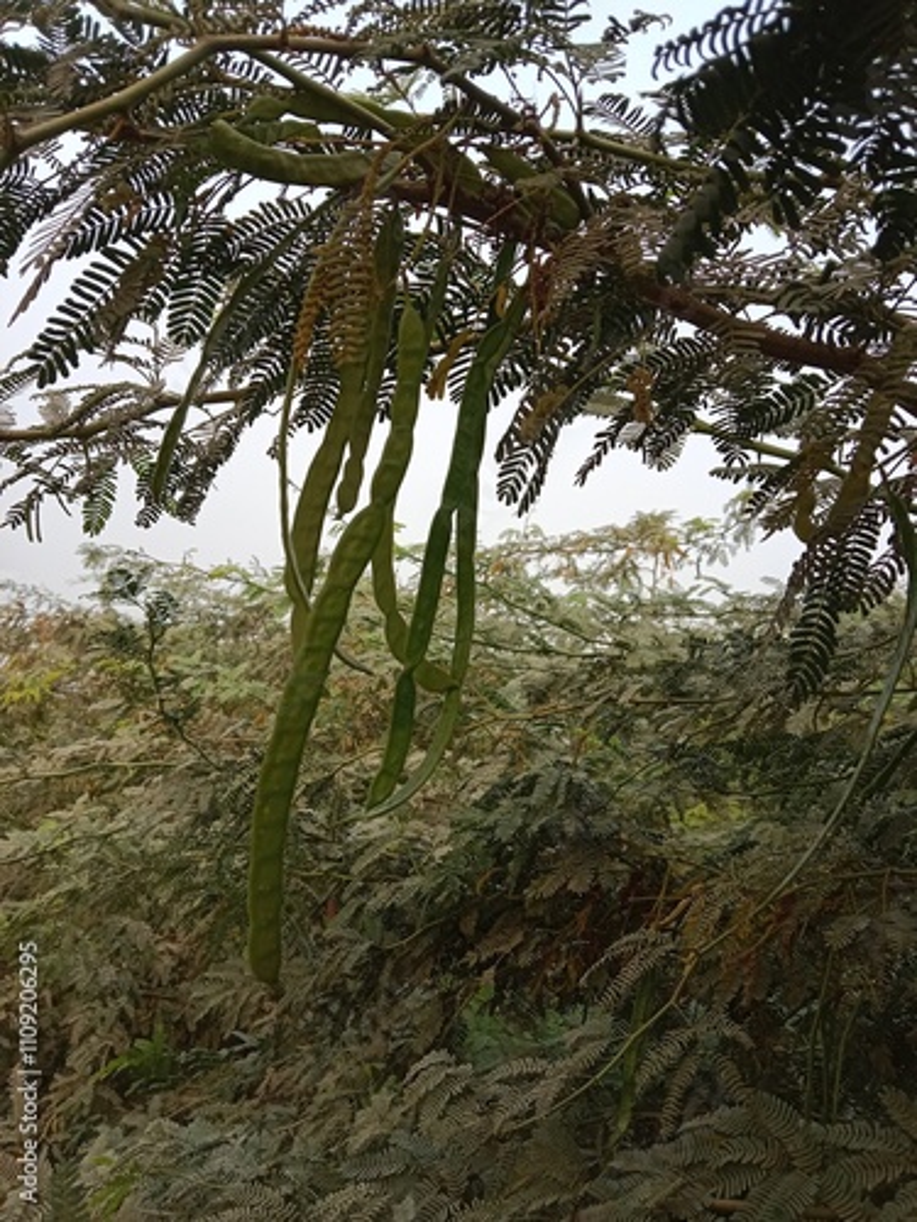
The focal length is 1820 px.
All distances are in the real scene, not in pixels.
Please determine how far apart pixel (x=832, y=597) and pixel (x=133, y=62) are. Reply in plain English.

As the crow flies, pixel (x=832, y=597) to pixel (x=133, y=62) is 35.1 centimeters.

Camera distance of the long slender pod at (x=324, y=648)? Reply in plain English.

Seen from the camera, the long slender pod at (x=324, y=648) lies at a depth of 58.4 centimeters.

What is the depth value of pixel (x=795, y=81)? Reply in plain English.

Pixel (x=795, y=81) is at a depth of 46.5 centimeters.

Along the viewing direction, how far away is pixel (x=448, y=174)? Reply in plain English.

The estimated depth of pixel (x=448, y=174) from the camera is 63.9 centimeters.

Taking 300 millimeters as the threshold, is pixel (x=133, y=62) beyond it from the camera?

yep

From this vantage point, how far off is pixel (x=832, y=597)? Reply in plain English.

Seen from the camera, pixel (x=832, y=597) lies at a depth of 76.0 centimeters.

